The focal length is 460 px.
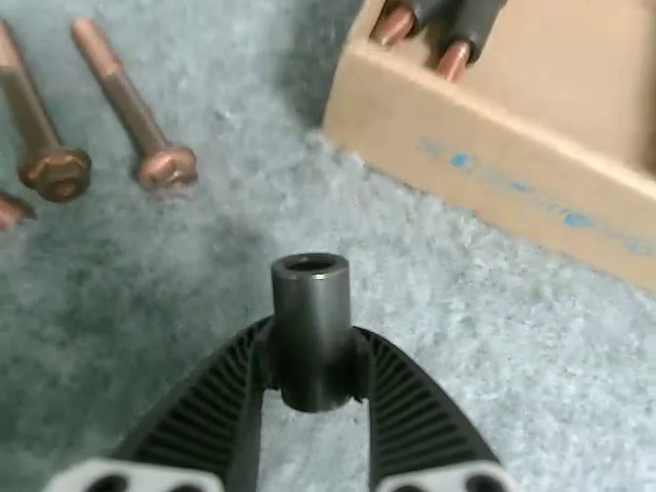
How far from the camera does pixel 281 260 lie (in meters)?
0.118

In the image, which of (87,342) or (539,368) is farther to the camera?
(539,368)

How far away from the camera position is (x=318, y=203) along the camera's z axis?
16.6cm

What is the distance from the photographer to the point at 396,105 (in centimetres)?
13.9

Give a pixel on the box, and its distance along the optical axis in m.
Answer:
(492, 165), 0.146 m

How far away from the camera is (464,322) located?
162mm

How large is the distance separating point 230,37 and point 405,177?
0.088m

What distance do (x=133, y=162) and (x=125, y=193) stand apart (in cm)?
1.2

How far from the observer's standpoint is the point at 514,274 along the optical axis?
0.172 metres

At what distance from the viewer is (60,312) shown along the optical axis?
13.8 cm

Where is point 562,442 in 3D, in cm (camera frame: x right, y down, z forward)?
(7.5, 6.6, 15.6)

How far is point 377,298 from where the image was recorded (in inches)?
6.26

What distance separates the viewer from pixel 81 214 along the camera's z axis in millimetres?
148

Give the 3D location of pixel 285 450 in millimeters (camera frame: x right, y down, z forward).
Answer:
(-17, 61, 139)

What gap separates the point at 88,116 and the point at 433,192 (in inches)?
4.89

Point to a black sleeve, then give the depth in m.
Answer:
[310, 292], 0.108 m

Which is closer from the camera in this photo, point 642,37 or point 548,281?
point 548,281

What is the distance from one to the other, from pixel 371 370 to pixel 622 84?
0.193 meters

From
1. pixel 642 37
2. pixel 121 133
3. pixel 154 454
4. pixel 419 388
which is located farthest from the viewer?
pixel 642 37
